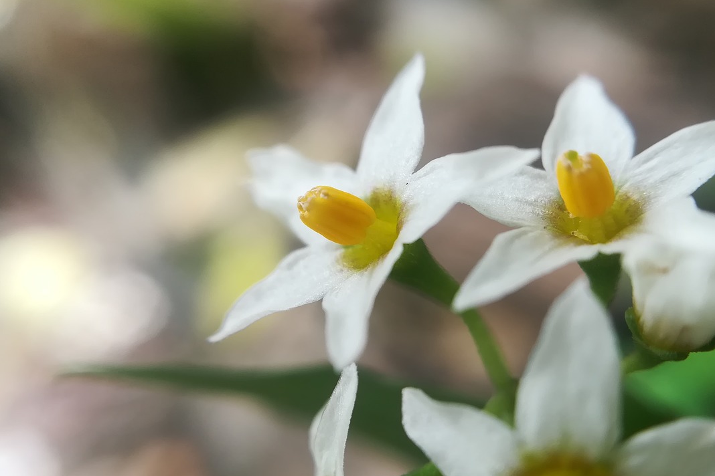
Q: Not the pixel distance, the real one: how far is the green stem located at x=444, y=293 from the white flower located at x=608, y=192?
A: About 0.5cm.
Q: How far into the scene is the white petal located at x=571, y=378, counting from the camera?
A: About 1.8cm.
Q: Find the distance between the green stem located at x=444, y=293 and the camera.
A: About 2.4cm.
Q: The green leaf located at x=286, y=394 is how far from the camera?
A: About 2.7cm.
